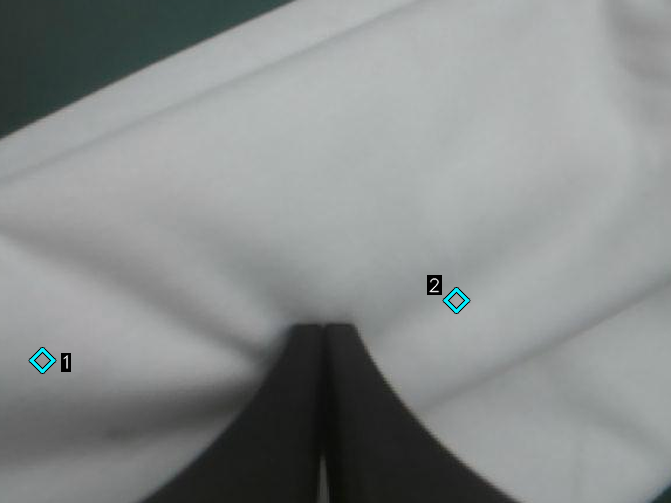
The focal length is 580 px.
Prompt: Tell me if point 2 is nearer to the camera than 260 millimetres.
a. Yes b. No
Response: a.

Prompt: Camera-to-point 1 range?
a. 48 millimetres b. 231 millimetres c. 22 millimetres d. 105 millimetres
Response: d.

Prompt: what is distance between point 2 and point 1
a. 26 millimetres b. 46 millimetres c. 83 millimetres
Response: c.

